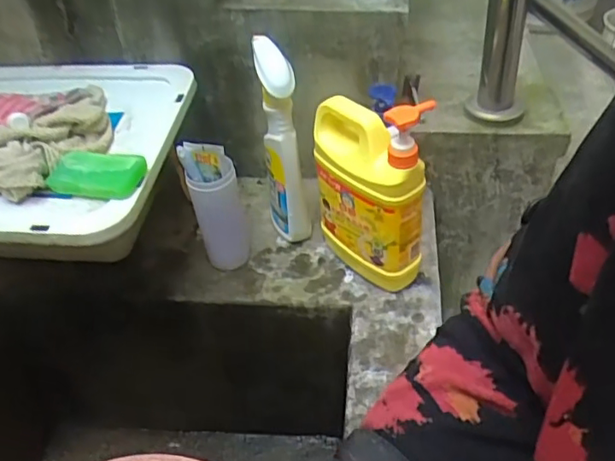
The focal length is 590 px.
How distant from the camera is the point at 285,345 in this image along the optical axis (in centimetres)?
80.2

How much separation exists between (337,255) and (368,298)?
3.17 inches

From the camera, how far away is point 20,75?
81.1 centimetres

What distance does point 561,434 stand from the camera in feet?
0.74

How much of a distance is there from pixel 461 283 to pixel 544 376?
0.76 meters

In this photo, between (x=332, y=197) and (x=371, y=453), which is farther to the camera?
(x=332, y=197)

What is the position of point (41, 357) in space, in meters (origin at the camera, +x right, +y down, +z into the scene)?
(-0.394, 0.188, 0.873)

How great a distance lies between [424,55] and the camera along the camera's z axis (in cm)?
107.8

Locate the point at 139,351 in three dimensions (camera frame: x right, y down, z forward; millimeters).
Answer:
(-244, 175, 855)

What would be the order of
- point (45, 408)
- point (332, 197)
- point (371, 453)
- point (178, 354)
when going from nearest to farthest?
point (371, 453), point (332, 197), point (178, 354), point (45, 408)

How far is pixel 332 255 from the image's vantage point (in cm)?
80.5

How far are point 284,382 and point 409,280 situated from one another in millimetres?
255

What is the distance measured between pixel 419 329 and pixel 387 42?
0.36 metres

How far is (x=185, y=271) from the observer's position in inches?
31.58

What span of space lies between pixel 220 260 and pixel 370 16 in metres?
0.37

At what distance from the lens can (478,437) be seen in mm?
307

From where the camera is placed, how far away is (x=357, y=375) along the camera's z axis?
66.2cm

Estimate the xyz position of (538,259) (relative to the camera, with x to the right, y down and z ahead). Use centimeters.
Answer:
(10.8, 1.3, 27.6)

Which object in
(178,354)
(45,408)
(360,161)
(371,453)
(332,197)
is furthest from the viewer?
(45,408)

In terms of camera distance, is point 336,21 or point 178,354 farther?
point 178,354

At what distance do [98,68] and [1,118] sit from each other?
146 mm

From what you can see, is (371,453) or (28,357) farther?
(28,357)

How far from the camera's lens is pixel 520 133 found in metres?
0.85
